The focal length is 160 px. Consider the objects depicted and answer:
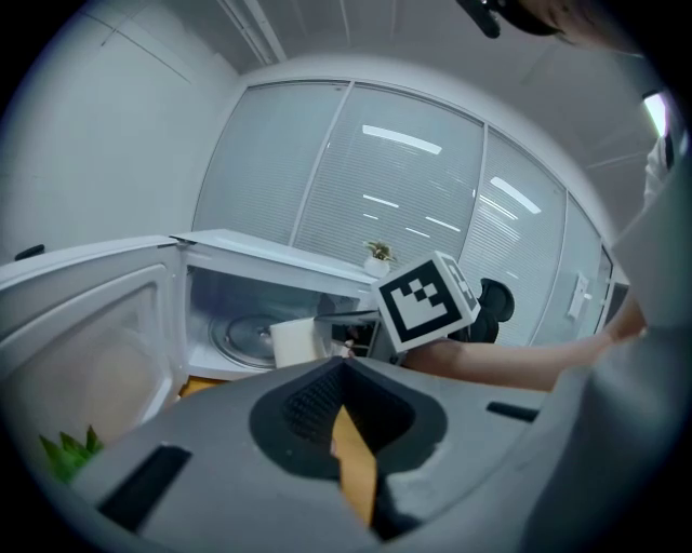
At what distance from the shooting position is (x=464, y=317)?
0.10m

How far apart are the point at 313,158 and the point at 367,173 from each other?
1.294ft

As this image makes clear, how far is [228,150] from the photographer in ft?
3.42

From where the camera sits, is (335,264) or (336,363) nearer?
(336,363)

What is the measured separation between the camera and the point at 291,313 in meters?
0.51

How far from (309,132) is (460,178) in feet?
3.65

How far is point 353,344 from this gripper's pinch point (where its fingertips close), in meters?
0.07

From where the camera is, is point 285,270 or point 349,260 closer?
point 285,270

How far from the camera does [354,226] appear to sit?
3.297ft

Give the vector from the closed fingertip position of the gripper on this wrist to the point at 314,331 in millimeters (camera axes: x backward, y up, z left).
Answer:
(-105, -23, 50)

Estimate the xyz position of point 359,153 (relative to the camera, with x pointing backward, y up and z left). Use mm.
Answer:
(-941, 821, -99)

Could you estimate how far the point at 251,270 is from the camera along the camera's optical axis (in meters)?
0.20

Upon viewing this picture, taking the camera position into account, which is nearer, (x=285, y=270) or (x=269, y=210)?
(x=285, y=270)

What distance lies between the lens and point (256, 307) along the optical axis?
46.1cm

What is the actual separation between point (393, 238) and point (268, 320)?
33.11 inches

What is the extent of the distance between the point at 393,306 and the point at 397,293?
11mm

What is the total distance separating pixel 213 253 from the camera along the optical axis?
0.584 feet

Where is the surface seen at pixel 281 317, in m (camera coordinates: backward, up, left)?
(-0.470, -0.126, 0.192)

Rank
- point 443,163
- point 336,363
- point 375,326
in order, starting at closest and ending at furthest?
point 336,363 → point 375,326 → point 443,163

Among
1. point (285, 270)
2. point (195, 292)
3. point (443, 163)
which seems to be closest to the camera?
point (285, 270)

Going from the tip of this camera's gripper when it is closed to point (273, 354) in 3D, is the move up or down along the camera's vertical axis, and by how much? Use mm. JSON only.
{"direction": "down", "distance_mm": 117}

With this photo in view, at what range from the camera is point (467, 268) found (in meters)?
0.93

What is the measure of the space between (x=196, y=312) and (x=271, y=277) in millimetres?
236

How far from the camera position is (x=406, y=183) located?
929 millimetres

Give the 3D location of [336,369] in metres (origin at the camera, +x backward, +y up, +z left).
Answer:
(-0.090, -0.057, 0.005)

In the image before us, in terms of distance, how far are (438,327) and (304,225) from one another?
3.477 ft

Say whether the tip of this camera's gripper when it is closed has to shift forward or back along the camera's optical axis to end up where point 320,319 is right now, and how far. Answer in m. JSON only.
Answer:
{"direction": "forward", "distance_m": 0.096}
